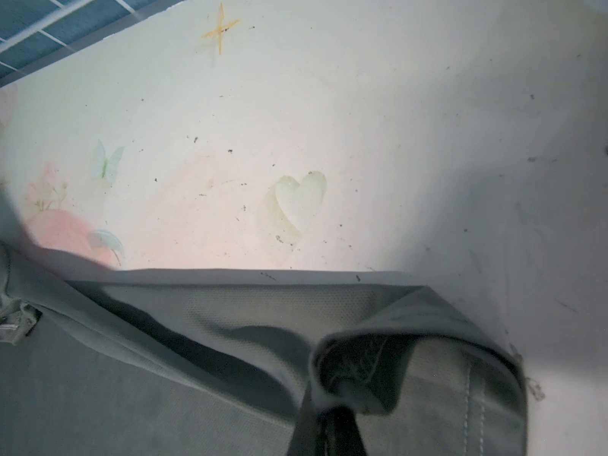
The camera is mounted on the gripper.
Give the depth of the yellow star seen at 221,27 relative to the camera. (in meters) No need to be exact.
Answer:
0.19 m
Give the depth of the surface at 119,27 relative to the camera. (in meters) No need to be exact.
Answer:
0.25 m
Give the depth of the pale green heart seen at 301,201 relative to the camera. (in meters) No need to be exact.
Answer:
0.15 m
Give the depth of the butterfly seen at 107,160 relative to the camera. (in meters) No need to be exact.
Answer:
0.24 m
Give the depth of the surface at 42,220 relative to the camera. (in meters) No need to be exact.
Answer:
0.27 m
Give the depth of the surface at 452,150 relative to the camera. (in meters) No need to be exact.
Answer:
0.12 m
